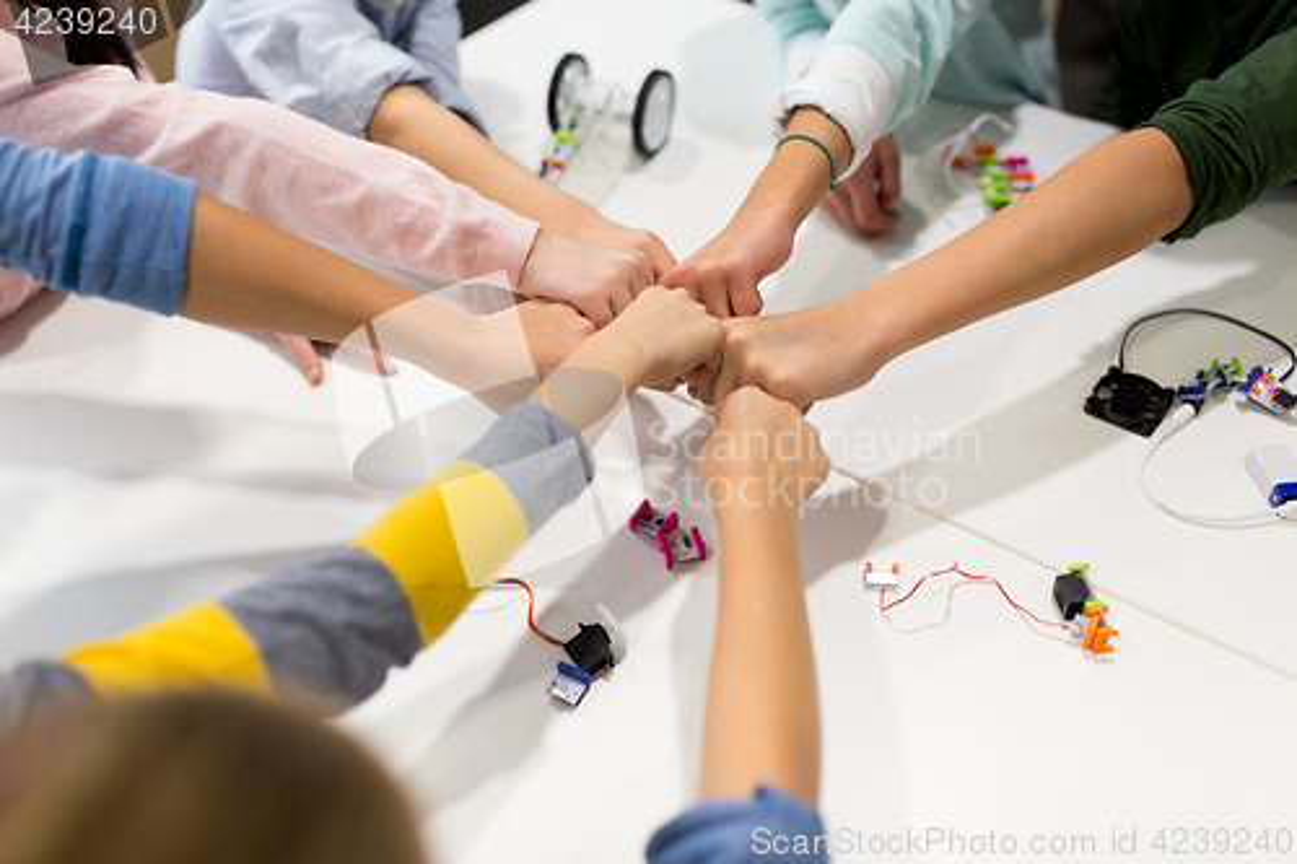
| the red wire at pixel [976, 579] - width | 0.2 centimeters |
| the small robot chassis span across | 11.7 centimeters |
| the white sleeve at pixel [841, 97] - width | 9.4 centimeters |
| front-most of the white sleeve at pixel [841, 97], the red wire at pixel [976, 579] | the red wire |
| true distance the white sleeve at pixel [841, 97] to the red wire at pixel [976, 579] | 41.4 centimeters |
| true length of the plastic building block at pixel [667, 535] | 6.0 centimeters |
